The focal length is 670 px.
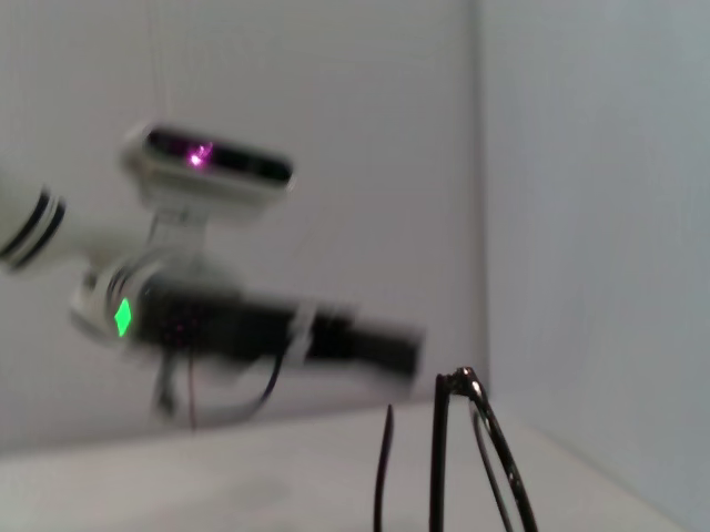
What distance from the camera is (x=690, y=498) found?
1.812 feet

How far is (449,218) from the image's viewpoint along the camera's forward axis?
0.82 metres

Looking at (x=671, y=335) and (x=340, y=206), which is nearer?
(x=671, y=335)

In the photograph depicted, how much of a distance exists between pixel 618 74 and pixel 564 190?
12.7cm

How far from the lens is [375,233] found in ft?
2.61

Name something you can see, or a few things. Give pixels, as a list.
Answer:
- glasses (438, 466)

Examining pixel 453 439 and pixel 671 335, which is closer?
pixel 671 335

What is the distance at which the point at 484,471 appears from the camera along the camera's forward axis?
0.69 meters

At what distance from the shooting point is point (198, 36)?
70.4cm

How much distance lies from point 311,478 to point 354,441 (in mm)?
95

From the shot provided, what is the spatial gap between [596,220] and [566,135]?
0.305 feet

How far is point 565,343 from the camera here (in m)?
0.69

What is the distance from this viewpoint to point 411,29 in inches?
30.33

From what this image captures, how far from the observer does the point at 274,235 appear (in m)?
0.76

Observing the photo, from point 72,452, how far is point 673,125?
2.206 feet

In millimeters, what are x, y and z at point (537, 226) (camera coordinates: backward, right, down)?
(-728, 189, -46)

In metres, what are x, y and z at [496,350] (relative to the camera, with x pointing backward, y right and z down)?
(-0.832, 0.166, 0.102)
